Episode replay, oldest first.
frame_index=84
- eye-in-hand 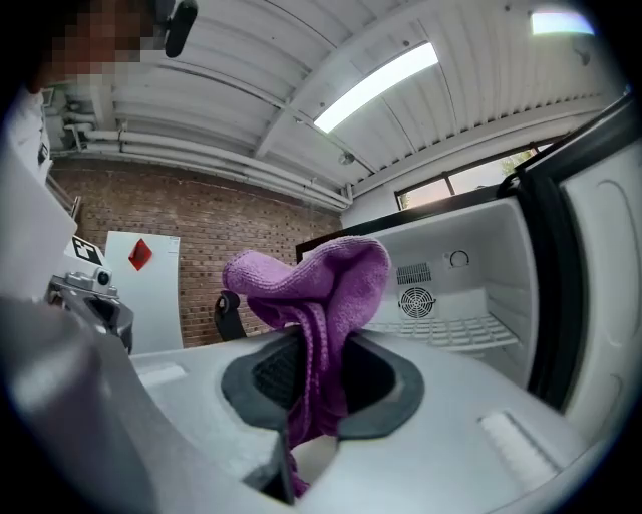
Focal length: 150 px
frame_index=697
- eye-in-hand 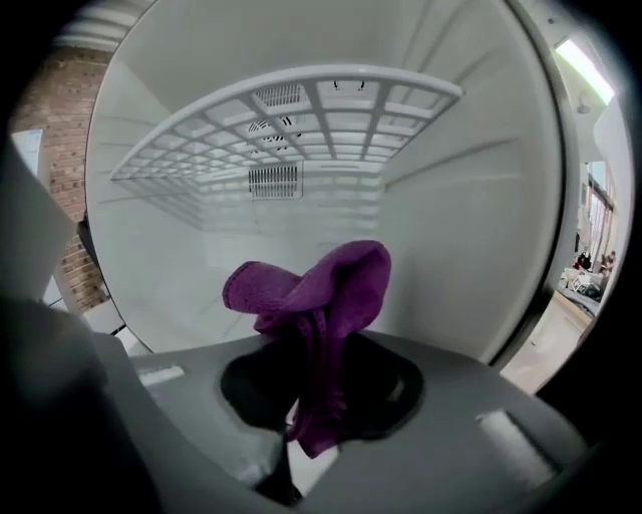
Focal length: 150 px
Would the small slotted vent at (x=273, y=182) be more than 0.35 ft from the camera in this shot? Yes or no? yes
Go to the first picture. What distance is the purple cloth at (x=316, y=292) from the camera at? The distance from the camera to the purple cloth at (x=316, y=292) comes out to 0.3 ft.
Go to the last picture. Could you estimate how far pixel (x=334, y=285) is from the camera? Looking through the camera, pixel (x=334, y=285) is about 0.3 ft away.
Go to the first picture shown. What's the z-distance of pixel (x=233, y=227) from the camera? The z-distance from the camera to pixel (x=233, y=227) is 4.8 ft.
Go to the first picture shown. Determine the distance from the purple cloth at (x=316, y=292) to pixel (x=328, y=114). In the real scene, the purple cloth at (x=316, y=292) and pixel (x=328, y=114) are separated by 4.7 ft, point to point.
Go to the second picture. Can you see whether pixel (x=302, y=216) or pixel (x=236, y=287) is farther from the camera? Of pixel (x=302, y=216) and pixel (x=236, y=287), the more remote from the camera is pixel (x=302, y=216).
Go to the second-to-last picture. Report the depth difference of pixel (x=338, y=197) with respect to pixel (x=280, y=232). With pixel (x=280, y=232) set to zero depth, pixel (x=338, y=197) sits at 1.2 ft.
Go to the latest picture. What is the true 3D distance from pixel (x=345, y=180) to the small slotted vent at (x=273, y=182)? The actual distance between pixel (x=345, y=180) and the small slotted vent at (x=273, y=182) is close to 0.4 ft.
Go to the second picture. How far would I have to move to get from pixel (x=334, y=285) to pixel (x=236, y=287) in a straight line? The Euclidean distance from pixel (x=334, y=285) to pixel (x=236, y=287) measures 0.2 ft.
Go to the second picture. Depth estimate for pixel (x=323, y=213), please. Pixel (x=323, y=213) has a depth from the camera of 0.7 ft.
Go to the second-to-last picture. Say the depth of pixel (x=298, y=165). The distance from the camera to pixel (x=298, y=165) comes out to 6.2 ft.
